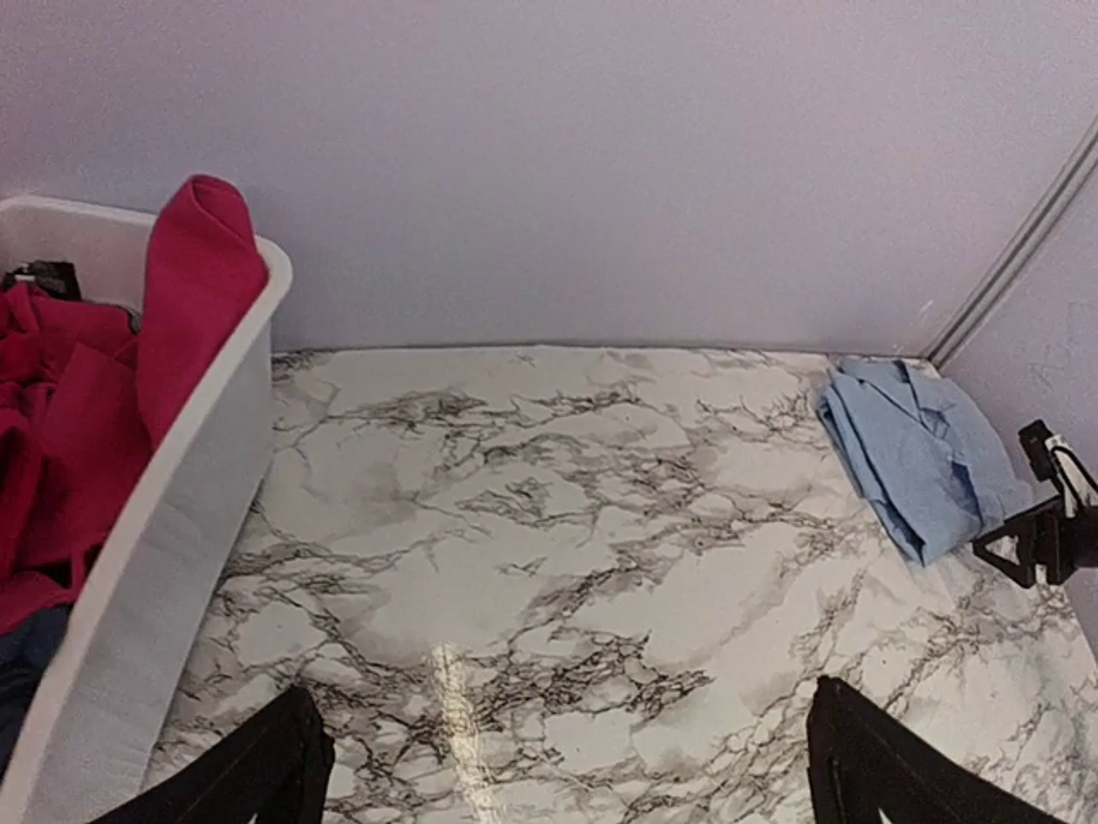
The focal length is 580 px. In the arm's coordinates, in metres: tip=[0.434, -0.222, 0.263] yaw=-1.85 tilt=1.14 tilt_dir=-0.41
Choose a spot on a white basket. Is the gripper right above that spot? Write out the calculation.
White basket: at (174, 534)
Spot straight below the gripper: (447, 792)
Error right in the picture ≈ -0.145 m
Error up in the picture ≈ 0.083 m
Picture right, in the arm's axes = (cos(yaw), sin(yaw)) = (cos(-1.85), sin(-1.85)) = (-0.276, -0.961)
Picture up, in the arm's axes = (-sin(yaw), cos(yaw)) = (0.961, -0.276)
Move = error right × picture right + error up × picture up = -0.145 × (-0.276, -0.961) + 0.083 × (0.961, -0.276) = (0.120, 0.116) m
Goal = tip + move = (0.434, -0.222) + (0.120, 0.116) = (0.554, -0.106) m
Distance to move = √(0.120² + 0.116²) = 0.167 m
Lined up (within 0.02 m)? 0.167 ≥ 0.02, so no
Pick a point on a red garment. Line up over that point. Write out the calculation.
Red garment: at (198, 292)
Spot straight below the gripper: (447, 792)
Error right in the picture ≈ -0.163 m
Error up in the picture ≈ 0.188 m
Picture right, in the arm's axes = (cos(yaw), sin(yaw)) = (cos(-1.85), sin(-1.85)) = (-0.276, -0.961)
Picture up, in the arm's axes = (-sin(yaw), cos(yaw)) = (0.961, -0.276)
Move = error right × picture right + error up × picture up = -0.163 × (-0.276, -0.961) + 0.188 × (0.961, -0.276) = (0.226, 0.105) m
Goal = tip + move = (0.434, -0.222) + (0.226, 0.105) = (0.660, -0.117) m
Distance to move = √(0.226² + 0.105²) = 0.249 m
Already lined up (within 0.02 m)? 0.249 ≥ 0.02, so no
